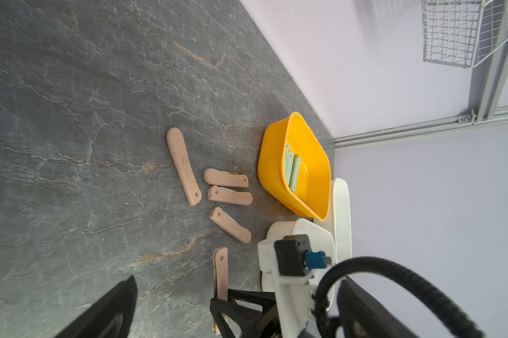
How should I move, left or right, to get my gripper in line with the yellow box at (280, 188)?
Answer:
right
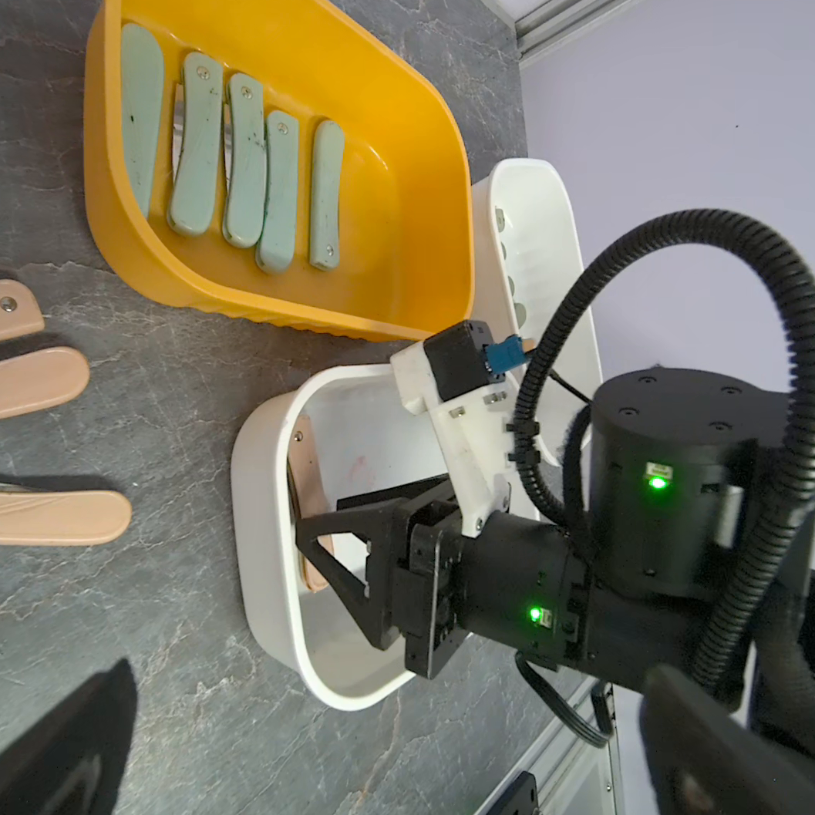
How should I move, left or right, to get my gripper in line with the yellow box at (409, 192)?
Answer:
right
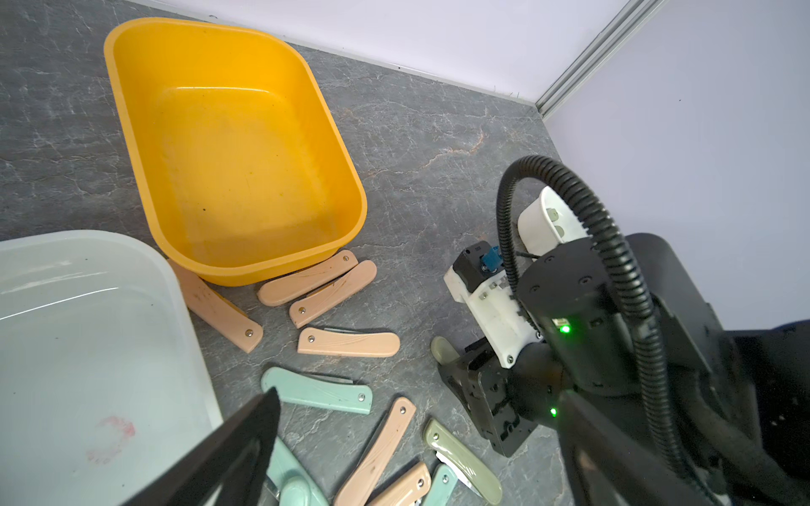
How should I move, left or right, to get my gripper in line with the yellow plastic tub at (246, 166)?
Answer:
left
